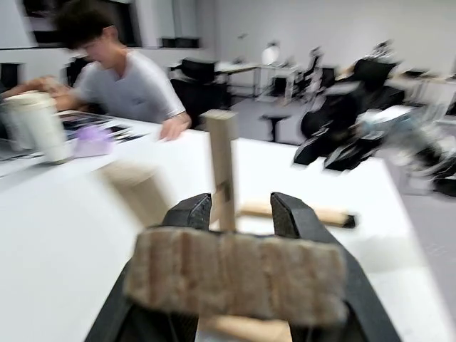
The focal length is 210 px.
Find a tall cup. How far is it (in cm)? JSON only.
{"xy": [32, 107], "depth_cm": 51.3}
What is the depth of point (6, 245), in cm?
37.3
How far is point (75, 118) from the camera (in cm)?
91.5
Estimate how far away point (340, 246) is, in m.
0.07
